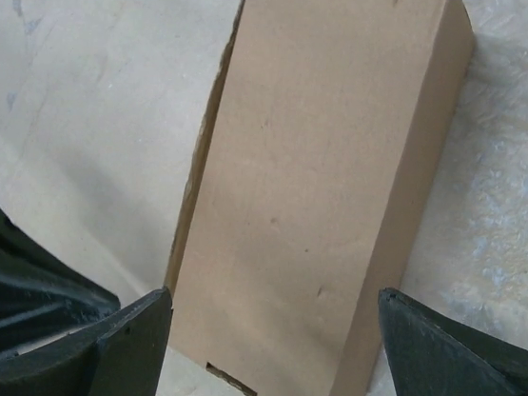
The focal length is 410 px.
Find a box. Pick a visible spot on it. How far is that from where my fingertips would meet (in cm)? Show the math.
Where the fingertips would meet: pixel (275, 285), depth ≈ 14.8 cm
Box: pixel (327, 121), depth ≈ 16.4 cm
Ahead = object depth − fingertip depth = 16.4 − 14.8 = 1.6 cm
Right of the fingertips ≈ 2.1 cm
Down from the fingertips ≈ -6.2 cm
Distance = √(ahead² + right² + down²) = √(1.6² + 2.1² + (-6.2)²) = 6.7 cm
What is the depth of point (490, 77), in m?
0.181
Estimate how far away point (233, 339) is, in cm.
18.5
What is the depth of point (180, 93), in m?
0.277
